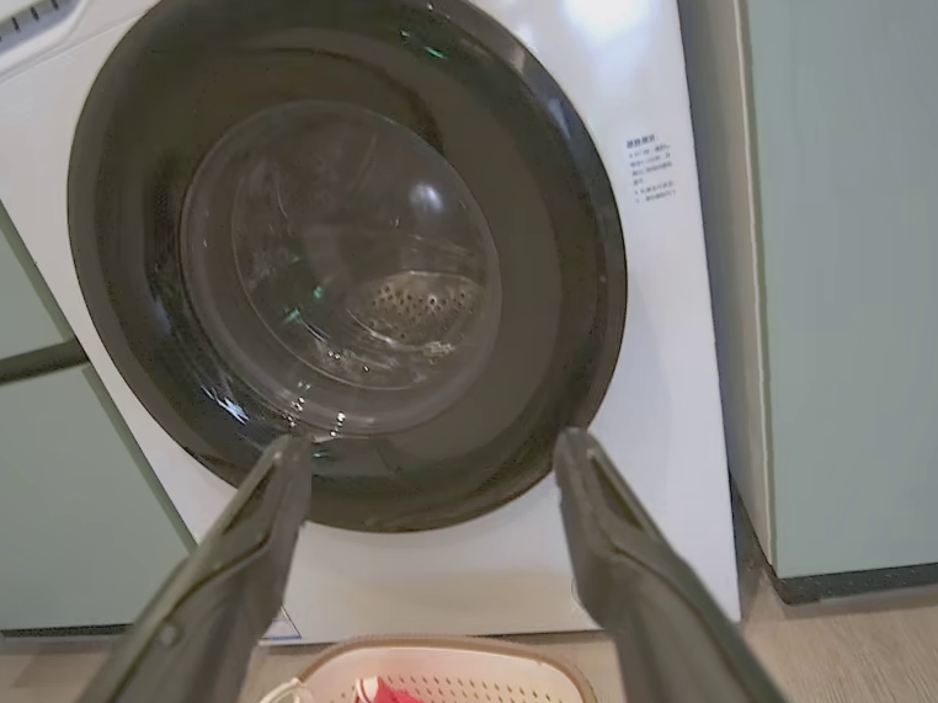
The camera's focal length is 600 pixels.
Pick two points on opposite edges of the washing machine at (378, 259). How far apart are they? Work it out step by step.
Real size ≈ 60.1 cm
Opposite edges: (50, 288), (702, 231)
Size in pixels = sqrt((702 - 50)^2 + (288 - 231)^2) = 654 px
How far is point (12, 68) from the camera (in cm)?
49.9
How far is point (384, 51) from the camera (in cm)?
41.5
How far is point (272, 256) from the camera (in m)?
0.56
